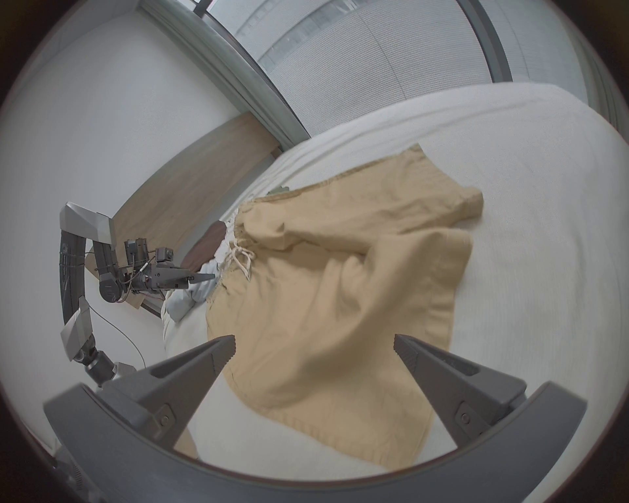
Say the depth of the surface at (196, 135). Answer in a sentence.
The camera is separated from the surface at (196, 135) by 33.4 inches.
What distance separates the surface at (266, 117) from the camera? Answer in a sentence.
The surface at (266, 117) sits 41.3 inches from the camera.
Which of these is closer to the viewer: the surface at (418, 185) or the surface at (447, 233)? Answer in a sentence.
Checking the surface at (418, 185) against the surface at (447, 233), the one with less depth is the surface at (447, 233).
Which object has the greater depth, the surface at (282, 336) or the surface at (182, 235)? Answer in a sentence.
Seen from the camera, of the surface at (282, 336) and the surface at (182, 235) the further one is the surface at (182, 235).
Could you estimate how far the surface at (277, 311) is from the camera? Answer in a sentence.
Along the camera's viewing axis, the surface at (277, 311) is 8.8 inches out.
